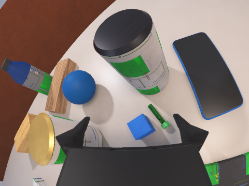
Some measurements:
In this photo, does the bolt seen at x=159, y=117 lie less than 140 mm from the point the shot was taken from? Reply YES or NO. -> NO
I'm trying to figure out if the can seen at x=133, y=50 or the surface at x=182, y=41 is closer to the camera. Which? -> The can seen at x=133, y=50 is closer to the camera.
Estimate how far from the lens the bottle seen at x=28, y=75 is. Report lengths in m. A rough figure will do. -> Somewhere near 0.24 m.
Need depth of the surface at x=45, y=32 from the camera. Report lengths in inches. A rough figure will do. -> Its depth is about 18 in.
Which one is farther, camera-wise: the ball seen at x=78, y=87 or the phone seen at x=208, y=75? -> The ball, it's more distant.
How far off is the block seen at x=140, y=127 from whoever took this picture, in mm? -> About 171 mm.
